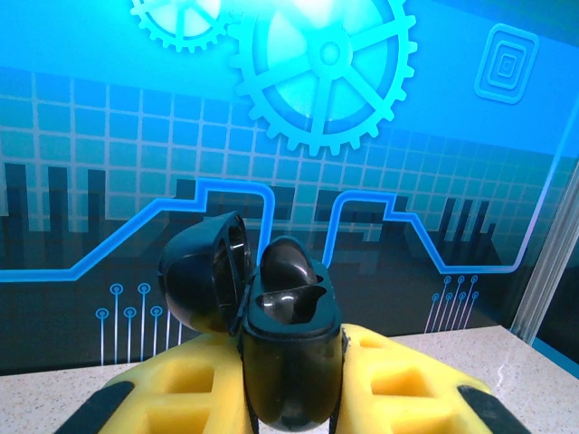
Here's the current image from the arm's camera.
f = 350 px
- please estimate depth for the spot at (442,64)
In inches, please. A rough figure will do.
- 22 inches.
- Depth reading at the spot at (428,370)? In inches, please. A rough figure will do.
- 3 inches.
- Is the distance from the camera to the spot at (490,345) smaller than the distance from the camera to the open black charging case at (288,362)?
- No.
- In this photo, does the spot at (166,335) lie less than 10 inches from the point the shot was taken from?
- No.
- Depth estimate for the spot at (329,244), please. In inches, please. A rough figure will do.
- 24 inches.
- What's the 3D distance the spot at (428,370) to the spot at (442,64)? In inches, please. A rough figure will do.
- 24 inches.
- Can you tell if the spot at (261,350) is closer to the camera than the spot at (429,40)?
- Yes.
- What's the as-the-crow-flies distance from the open black charging case at (288,362) to the spot at (429,40)? In inches, please. A rough figure will do.
- 24 inches.
